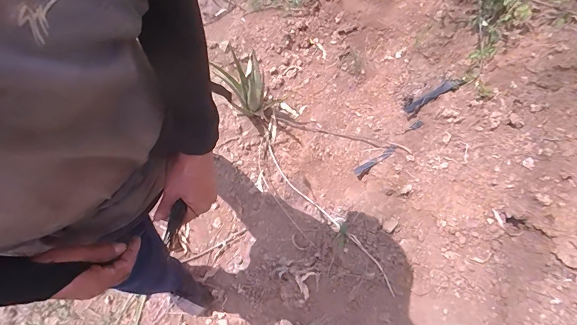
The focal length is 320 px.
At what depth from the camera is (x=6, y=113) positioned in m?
0.18

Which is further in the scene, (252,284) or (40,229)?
(252,284)

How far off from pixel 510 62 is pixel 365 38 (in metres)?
0.61

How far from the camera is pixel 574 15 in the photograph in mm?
986

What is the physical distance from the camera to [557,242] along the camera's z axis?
789 millimetres

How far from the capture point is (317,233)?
1131 millimetres

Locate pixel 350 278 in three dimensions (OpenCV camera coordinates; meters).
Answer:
(0.194, 0.361, 1.007)

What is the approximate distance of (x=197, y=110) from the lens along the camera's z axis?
1.501 ft

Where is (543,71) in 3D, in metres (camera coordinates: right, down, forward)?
(0.745, -0.266, 0.943)

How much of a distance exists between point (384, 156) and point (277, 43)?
29.58 inches

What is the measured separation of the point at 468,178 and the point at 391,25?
31.78 inches

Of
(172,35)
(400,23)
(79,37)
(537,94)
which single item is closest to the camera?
(79,37)

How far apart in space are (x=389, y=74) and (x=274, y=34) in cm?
55.7

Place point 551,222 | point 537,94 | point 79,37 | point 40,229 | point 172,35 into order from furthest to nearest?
point 537,94 > point 551,222 > point 172,35 > point 40,229 > point 79,37

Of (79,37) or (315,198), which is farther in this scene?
(315,198)

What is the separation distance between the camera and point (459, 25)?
1.25 metres

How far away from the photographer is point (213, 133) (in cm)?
46.5

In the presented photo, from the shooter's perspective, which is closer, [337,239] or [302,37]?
[337,239]

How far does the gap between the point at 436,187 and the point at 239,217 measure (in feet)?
2.43

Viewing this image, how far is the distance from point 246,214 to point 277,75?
0.66m

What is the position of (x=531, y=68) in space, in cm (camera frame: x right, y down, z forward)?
(72.3, -28.0, 96.0)

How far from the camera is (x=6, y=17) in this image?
0.17m

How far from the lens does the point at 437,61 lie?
3.976 ft
